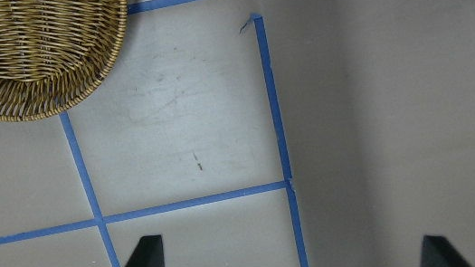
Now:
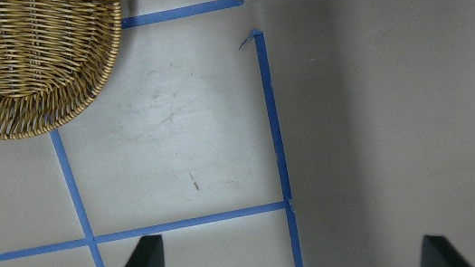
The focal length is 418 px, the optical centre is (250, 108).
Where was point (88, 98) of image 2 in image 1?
[96, 80]
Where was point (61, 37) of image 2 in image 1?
[70, 23]
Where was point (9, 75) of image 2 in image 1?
[21, 60]
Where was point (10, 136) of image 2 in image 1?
[23, 118]
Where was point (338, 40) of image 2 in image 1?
[335, 23]
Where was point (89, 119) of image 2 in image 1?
[97, 103]
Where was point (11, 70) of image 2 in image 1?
[22, 55]
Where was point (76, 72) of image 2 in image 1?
[84, 57]
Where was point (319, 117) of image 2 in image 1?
[318, 98]
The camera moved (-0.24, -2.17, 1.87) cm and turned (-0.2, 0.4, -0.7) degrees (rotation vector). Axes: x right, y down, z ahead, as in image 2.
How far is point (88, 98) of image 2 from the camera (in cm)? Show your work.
Match in image 1: (96, 80)
Lens distortion: small
Without the rotation = (96, 80) rotated by (0.2, -0.4, 0.7) degrees = (93, 77)
Shift in y = 77 − 98 = -21 px
Pixels from centre = 77 − 108 = -31 px
Depth = (focal length × move down − pixels from centre × move ahead) / shift = (418 × (-2.17) − (-31) × 1.87) / (-21) = (-907.06 − (-57.97)) / (-21) = -849.09 / (-21) = 40.4 cm
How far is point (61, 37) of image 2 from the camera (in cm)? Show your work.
Match in image 1: (70, 23)
Lens distortion: small
Without the rotation = (70, 23) rotated by (0.2, -0.4, 0.7) degrees = (67, 19)
Shift in y = 19 − 37 = -18 px
Pixels from centre = 19 − 108 = -89 px
Depth = (focal length × move down − pixels from centre × move ahead) / shift = (418 × (-2.17) − (-89) × 1.87) / (-18) = (-907.06 − (-166.43)) / (-18) = -740.63 / (-18) = 41.1 cm
